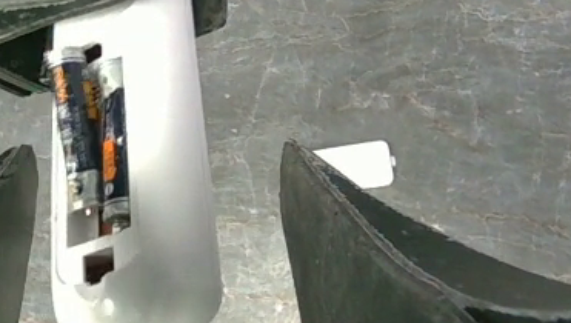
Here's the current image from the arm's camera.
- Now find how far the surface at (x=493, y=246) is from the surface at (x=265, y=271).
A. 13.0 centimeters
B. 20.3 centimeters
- A
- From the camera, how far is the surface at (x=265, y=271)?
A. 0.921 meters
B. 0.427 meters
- B
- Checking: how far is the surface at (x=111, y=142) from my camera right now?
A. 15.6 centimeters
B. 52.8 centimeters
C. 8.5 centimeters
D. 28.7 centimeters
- A
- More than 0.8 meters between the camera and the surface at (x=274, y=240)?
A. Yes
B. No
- B
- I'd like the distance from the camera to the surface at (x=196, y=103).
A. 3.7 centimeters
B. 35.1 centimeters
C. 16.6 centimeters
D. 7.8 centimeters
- C
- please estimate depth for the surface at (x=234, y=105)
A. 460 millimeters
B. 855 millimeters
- A
